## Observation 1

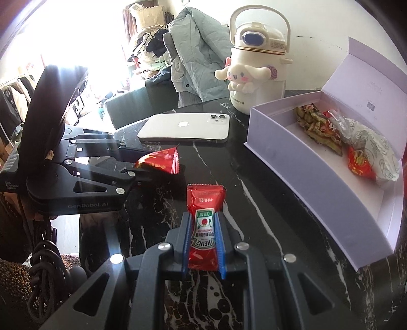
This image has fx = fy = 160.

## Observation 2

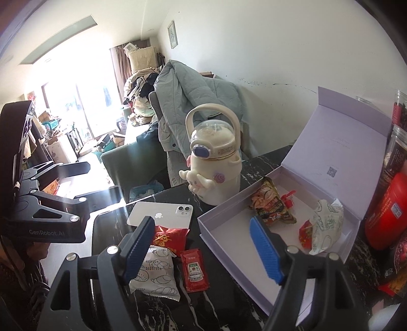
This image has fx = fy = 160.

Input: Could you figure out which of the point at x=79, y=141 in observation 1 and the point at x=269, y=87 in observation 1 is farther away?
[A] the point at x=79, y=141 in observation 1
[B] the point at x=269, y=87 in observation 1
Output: B
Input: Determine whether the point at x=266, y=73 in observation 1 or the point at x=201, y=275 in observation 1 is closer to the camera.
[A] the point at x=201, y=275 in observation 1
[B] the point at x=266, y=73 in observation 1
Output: A
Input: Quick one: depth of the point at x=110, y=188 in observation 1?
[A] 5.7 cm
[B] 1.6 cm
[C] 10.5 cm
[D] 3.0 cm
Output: C
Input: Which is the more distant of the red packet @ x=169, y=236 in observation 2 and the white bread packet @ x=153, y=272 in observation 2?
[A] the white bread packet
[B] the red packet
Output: B
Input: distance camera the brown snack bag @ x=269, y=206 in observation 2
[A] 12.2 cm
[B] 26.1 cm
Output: B
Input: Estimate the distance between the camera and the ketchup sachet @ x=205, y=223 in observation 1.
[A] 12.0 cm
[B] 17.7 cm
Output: A
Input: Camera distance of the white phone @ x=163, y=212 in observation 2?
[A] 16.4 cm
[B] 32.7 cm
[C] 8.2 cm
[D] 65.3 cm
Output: B
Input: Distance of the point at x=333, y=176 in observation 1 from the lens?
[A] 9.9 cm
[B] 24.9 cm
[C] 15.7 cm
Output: A
